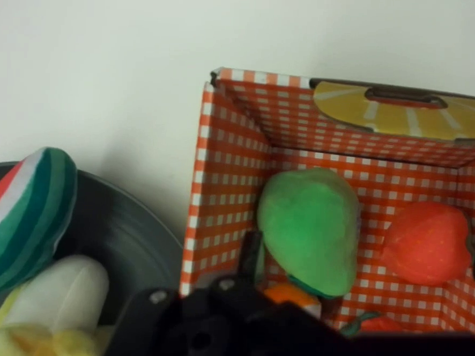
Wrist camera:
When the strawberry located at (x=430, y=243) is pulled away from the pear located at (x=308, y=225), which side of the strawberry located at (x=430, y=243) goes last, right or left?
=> left
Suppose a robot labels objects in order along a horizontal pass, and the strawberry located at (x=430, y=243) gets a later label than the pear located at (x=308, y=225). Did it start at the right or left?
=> left
